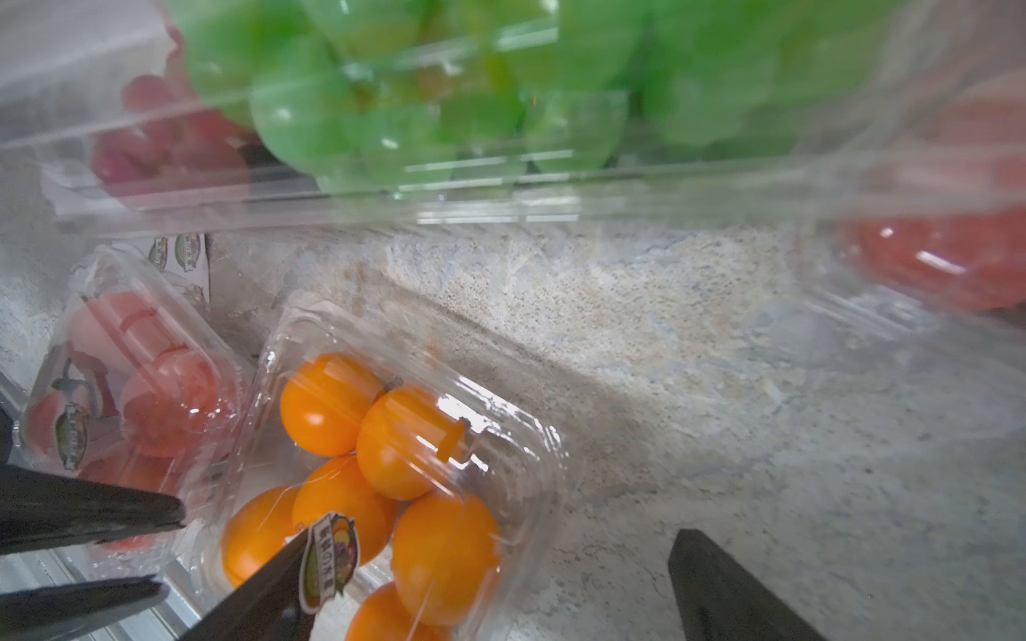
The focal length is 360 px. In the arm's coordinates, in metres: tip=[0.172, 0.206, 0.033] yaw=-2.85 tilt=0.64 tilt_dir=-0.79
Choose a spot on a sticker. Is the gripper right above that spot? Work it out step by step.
Sticker: pixel (329, 566)
Spot straight below the gripper: (524, 514)
Gap right in the image ≈ -0.037 m
Gap up in the image ≈ -0.002 m
Image right, in the arm's axes = (cos(yaw), sin(yaw)) = (cos(-2.85), sin(-2.85)) = (-0.958, -0.287)
Image up, in the arm's axes = (-sin(yaw), cos(yaw)) = (0.287, -0.958)
Move = gap right × image right + gap up × image up = -0.037 × (-0.958, -0.287) + (-0.002) × (0.287, -0.958) = (0.035, 0.013) m
Goal = tip + move = (0.172, 0.206) + (0.035, 0.013) = (0.207, 0.219) m
Distance to move = √(0.035² + 0.013²) = 0.037 m
Lined up (within 0.02 m)? 0.037 ≥ 0.02, so no
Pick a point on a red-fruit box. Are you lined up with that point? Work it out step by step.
Red-fruit box: pixel (140, 388)
Spot straight below the gripper: (524, 514)
Gap right in the image ≈ -0.135 m
Gap up in the image ≈ 0.036 m
Image right, in the arm's axes = (cos(yaw), sin(yaw)) = (cos(-2.85), sin(-2.85)) = (-0.958, -0.287)
Image up, in the arm's axes = (-sin(yaw), cos(yaw)) = (0.287, -0.958)
Move = gap right × image right + gap up × image up = -0.135 × (-0.958, -0.287) + 0.036 × (0.287, -0.958) = (0.140, 0.004) m
Goal = tip + move = (0.172, 0.206) + (0.140, 0.004) = (0.312, 0.210) m
Distance to move = √(0.140² + 0.004²) = 0.140 m
Lined up (within 0.02 m)? 0.140 ≥ 0.02, so no
